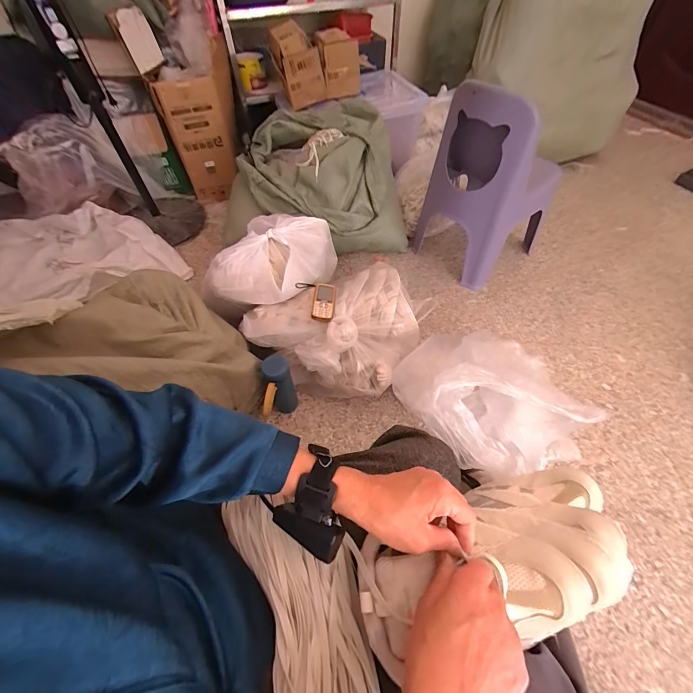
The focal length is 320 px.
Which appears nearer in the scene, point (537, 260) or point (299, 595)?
point (299, 595)

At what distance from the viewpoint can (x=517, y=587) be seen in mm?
301

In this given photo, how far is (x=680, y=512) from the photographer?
2.505ft

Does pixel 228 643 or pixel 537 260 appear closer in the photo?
pixel 228 643

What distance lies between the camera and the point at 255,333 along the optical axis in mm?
798

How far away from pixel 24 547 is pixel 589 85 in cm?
196.0

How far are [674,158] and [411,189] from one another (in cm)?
147.7

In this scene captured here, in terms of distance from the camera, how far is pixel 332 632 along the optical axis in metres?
0.32

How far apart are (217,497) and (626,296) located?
1.43 meters

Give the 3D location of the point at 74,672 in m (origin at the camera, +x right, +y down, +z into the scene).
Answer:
(-0.142, 0.171, 0.170)

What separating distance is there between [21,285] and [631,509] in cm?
212.1

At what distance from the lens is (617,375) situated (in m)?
0.98

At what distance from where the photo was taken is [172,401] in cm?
31.3

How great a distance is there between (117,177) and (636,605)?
2264 mm

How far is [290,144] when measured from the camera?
1127 millimetres

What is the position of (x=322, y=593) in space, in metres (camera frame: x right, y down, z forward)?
(-0.025, 0.259, 0.339)

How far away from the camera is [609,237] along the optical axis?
132.0 centimetres

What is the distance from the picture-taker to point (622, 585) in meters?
0.31

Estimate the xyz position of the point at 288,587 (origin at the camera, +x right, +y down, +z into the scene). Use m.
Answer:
(-0.060, 0.249, 0.333)

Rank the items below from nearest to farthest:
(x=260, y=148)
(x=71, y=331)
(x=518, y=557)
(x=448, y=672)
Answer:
(x=448, y=672) < (x=518, y=557) < (x=71, y=331) < (x=260, y=148)

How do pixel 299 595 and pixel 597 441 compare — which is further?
pixel 597 441

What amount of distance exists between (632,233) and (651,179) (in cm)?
47.7

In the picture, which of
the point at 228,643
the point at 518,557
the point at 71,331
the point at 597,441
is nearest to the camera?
the point at 228,643
